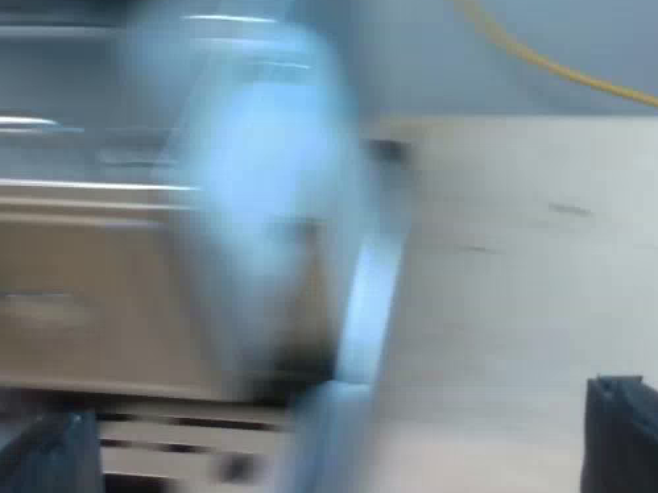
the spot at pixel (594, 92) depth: 71cm
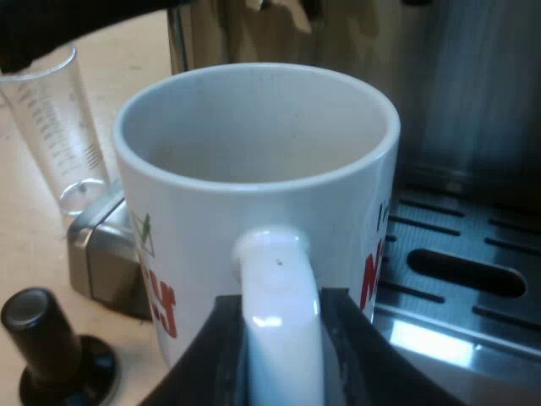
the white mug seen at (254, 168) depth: 20cm
